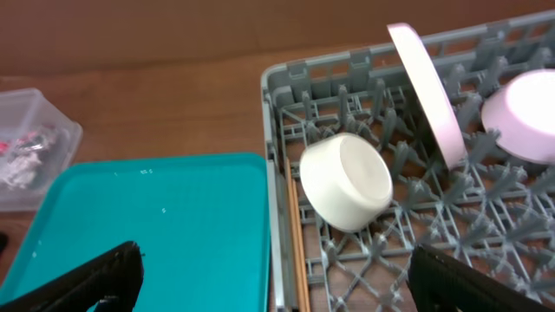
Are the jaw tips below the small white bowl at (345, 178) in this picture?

yes

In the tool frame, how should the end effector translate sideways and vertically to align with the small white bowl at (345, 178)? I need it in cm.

right by 7.2 and down by 7.4

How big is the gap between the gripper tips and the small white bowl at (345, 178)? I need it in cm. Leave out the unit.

21.4

